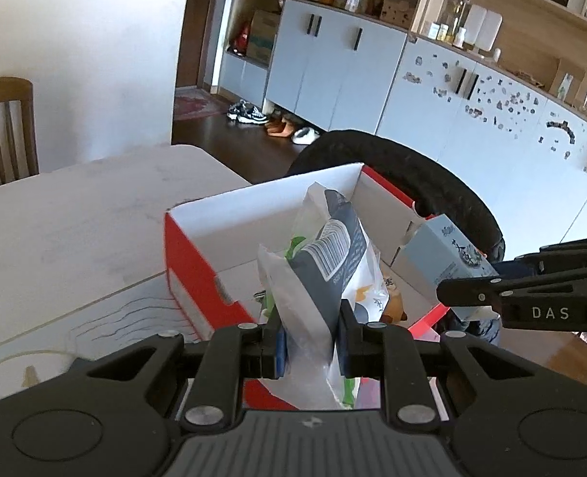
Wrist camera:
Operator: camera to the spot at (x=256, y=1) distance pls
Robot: 2483 mm.
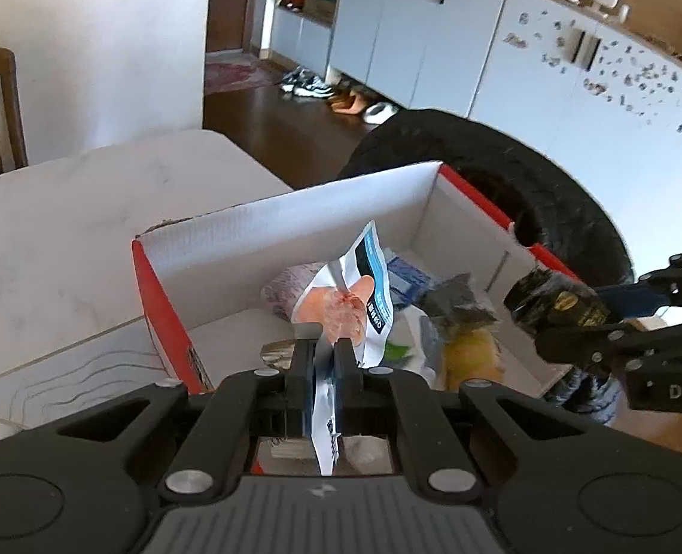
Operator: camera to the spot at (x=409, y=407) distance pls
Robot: 87 mm.
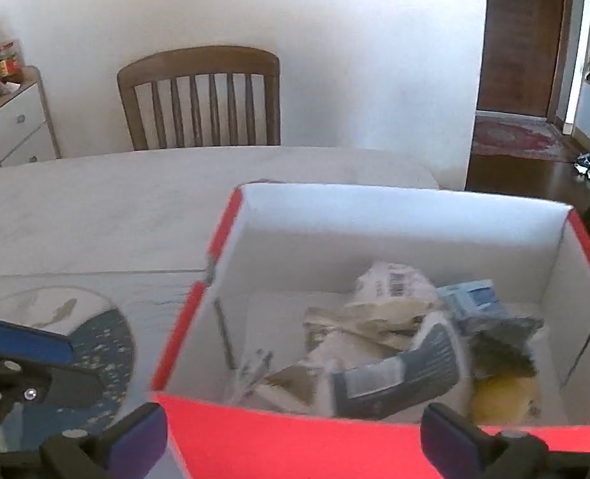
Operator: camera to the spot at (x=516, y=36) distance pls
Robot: 2594 mm.
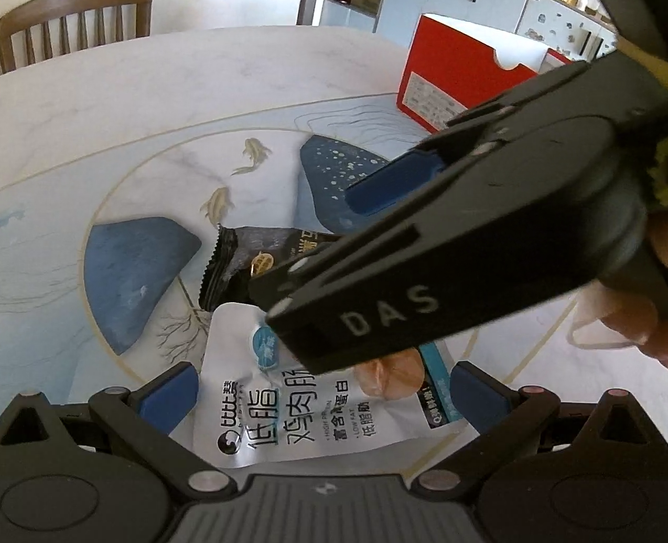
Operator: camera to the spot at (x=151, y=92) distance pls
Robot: 331 mm.
